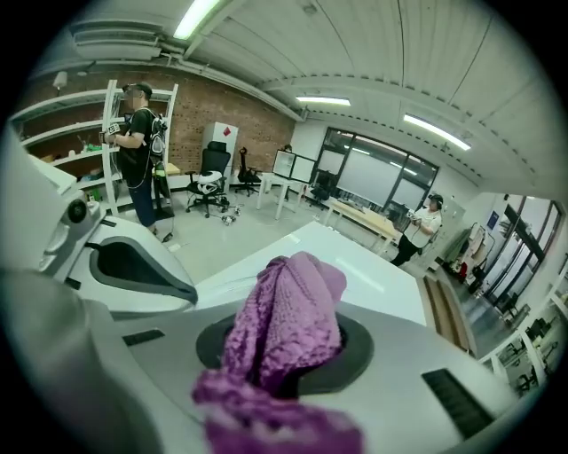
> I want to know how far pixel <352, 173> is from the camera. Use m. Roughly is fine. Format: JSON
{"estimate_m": 3.8}
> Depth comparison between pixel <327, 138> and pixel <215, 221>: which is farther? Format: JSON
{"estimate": "pixel <327, 138>"}
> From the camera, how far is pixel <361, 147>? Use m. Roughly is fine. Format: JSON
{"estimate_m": 3.4}
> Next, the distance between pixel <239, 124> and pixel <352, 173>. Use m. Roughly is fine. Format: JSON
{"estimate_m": 3.5}
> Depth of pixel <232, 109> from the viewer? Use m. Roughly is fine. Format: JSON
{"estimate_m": 2.4}
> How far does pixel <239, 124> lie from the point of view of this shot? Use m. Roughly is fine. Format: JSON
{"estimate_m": 2.8}
